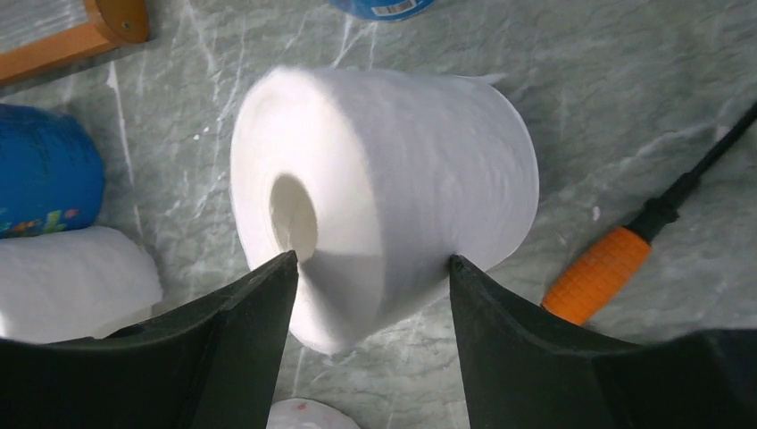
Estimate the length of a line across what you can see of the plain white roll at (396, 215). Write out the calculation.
True size ~ 9.3 cm
Endpoints: (322, 70), (439, 297)
Size in pixels = sqrt((439 - 322)**2 + (297 - 70)**2) = 255 px
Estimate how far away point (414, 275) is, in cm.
13.2
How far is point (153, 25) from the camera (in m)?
0.292
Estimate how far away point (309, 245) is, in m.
0.148
